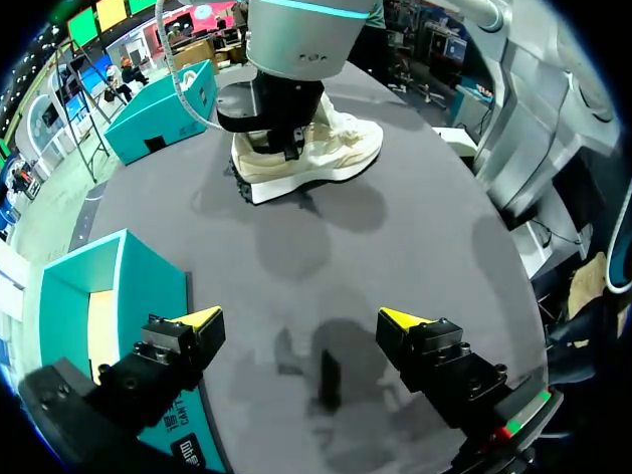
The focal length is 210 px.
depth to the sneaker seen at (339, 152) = 12.8in
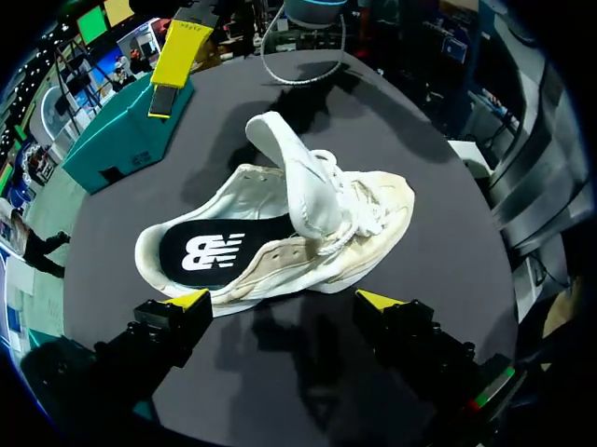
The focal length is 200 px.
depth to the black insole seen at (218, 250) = 6.4in
